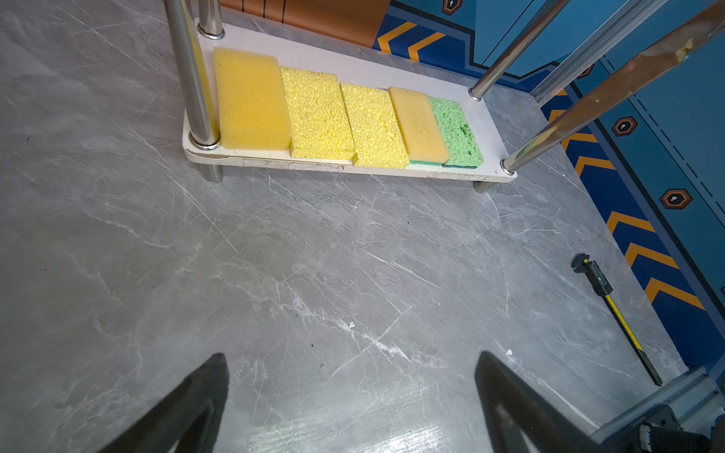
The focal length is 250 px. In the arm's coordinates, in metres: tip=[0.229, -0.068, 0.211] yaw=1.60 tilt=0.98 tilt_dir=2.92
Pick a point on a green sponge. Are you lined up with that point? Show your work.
Green sponge: at (457, 133)
Going straight down, the gripper lands at: (282, 363)
Error right in the picture ~ 0.221 m
Error up in the picture ~ 0.296 m
Picture right, in the arm's axes = (cos(yaw), sin(yaw)) = (cos(1.60), sin(1.60)) = (-0.029, 1.000)
Picture up, in the arm's axes = (-sin(yaw), cos(yaw)) = (-1.000, -0.029)
Move = error right * picture right + error up * picture up = 0.221 * (-0.029, 1.000) + 0.296 * (-1.000, -0.029) = (-0.302, 0.212) m
Target = tip + move = (0.229, -0.068) + (-0.302, 0.212) = (-0.073, 0.144) m
Length of the move = sqrt((-0.302)**2 + 0.212**2) = 0.369 m
Lined up (within 0.02 m)? 0.369 >= 0.02, so no
